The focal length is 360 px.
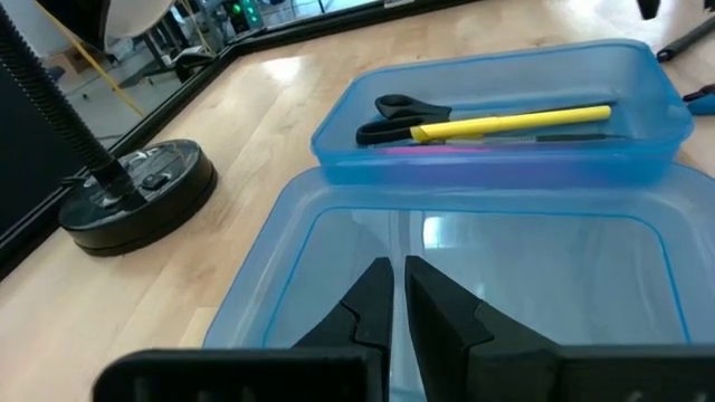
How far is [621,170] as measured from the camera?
19.6 centimetres

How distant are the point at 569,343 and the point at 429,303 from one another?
11.6cm

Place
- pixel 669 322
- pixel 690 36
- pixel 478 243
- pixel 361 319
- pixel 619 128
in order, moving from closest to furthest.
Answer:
1. pixel 361 319
2. pixel 669 322
3. pixel 478 243
4. pixel 619 128
5. pixel 690 36

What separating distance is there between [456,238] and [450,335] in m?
0.154

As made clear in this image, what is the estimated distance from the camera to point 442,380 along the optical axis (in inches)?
2.85

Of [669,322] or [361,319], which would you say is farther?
[669,322]

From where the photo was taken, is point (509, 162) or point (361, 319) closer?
point (361, 319)

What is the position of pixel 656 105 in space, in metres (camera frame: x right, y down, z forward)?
(0.183, -0.062, 0.222)

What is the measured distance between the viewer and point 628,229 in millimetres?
189

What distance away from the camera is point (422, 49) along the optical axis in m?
0.472

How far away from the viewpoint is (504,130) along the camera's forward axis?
27.6cm

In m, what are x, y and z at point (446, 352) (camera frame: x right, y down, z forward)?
(0.016, 0.028, 0.069)

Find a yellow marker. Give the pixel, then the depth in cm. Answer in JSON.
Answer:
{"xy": [514, 121], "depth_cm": 27.3}

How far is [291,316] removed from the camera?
204 mm

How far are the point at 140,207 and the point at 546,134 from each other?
31.8cm

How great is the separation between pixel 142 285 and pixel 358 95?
242mm

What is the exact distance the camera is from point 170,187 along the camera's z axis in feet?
0.970

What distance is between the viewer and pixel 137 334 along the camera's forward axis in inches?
8.90
